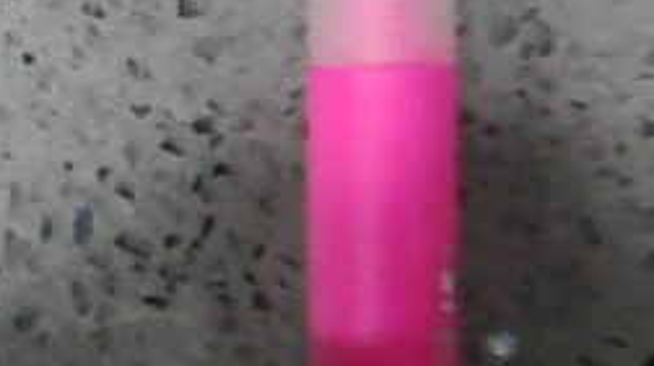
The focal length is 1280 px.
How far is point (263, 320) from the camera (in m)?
0.136
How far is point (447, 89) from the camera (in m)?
0.122
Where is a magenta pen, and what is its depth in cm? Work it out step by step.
Pixel: (382, 320)
Edges: (307, 227), (458, 226)
Size in the image = sqrt((458 - 307)**2 + (227 - 226)**2) = 151 px
Real size ~ 1.4 cm
Depth = focal length * real size / size in the image = 1280 * 1.4 / 151 = 11.9 cm
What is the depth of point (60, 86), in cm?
13.2
